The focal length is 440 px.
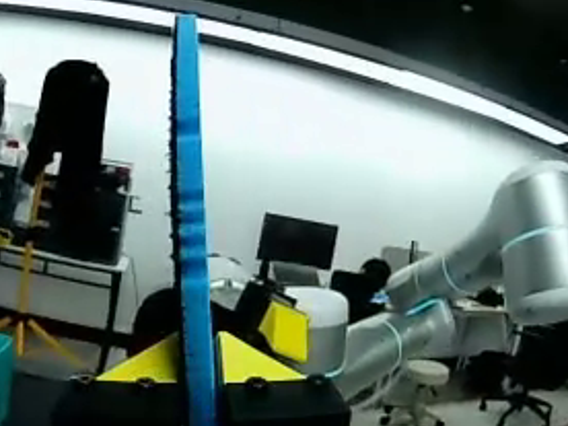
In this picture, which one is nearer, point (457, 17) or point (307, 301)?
point (307, 301)

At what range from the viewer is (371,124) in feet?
11.86

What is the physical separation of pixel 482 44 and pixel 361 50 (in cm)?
131.8

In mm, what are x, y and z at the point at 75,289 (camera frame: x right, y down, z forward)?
(-1552, 610, 2988)

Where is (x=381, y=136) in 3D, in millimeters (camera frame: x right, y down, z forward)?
(853, -634, 3645)

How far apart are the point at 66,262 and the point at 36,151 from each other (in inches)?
34.84

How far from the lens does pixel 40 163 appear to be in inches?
72.78

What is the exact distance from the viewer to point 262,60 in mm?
3322

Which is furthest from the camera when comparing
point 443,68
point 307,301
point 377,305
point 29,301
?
point 443,68

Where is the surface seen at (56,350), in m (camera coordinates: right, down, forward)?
(-1.514, 0.995, 2.595)

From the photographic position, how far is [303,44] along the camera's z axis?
3.04m

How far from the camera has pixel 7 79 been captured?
2765 millimetres

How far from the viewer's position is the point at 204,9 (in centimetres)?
285.2

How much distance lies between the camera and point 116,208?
2636 millimetres

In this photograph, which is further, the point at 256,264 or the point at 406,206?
the point at 406,206

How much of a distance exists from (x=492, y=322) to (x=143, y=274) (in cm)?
321.8

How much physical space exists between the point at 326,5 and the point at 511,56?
1998mm

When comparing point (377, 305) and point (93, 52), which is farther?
point (93, 52)

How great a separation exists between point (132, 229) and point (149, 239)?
0.14 meters

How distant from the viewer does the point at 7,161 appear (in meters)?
2.60

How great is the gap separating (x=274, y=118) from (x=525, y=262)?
3051 mm

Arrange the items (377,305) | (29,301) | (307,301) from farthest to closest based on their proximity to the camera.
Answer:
(29,301) → (377,305) → (307,301)

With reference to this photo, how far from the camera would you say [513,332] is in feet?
11.50
